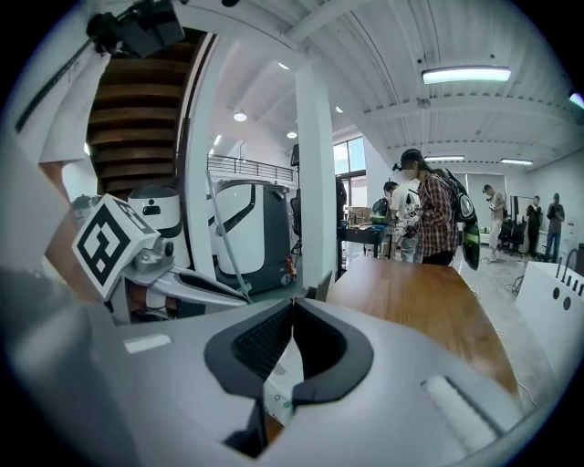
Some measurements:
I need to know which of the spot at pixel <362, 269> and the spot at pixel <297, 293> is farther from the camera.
The spot at pixel <297, 293>
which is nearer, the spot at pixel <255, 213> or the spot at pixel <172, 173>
The spot at pixel <255, 213>
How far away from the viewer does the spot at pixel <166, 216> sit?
99.5 cm
